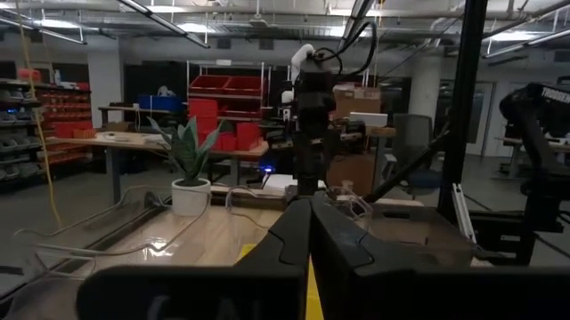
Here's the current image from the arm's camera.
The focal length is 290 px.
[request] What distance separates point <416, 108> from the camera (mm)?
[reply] 4658
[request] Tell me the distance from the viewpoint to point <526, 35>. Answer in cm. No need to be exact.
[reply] 389
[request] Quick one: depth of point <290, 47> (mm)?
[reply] 4771
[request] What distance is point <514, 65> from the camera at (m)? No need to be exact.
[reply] 4.39
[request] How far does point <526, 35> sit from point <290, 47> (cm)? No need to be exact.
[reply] 333
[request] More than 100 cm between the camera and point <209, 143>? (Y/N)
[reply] N
